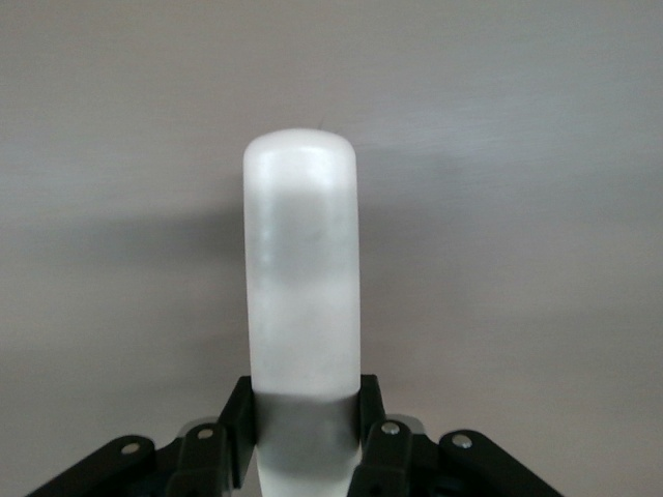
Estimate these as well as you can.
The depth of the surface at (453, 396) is 22 cm.
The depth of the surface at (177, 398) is 24 cm.
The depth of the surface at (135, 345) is 23 cm.
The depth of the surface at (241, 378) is 16 cm.
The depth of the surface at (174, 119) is 21 cm.
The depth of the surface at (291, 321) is 12 cm.
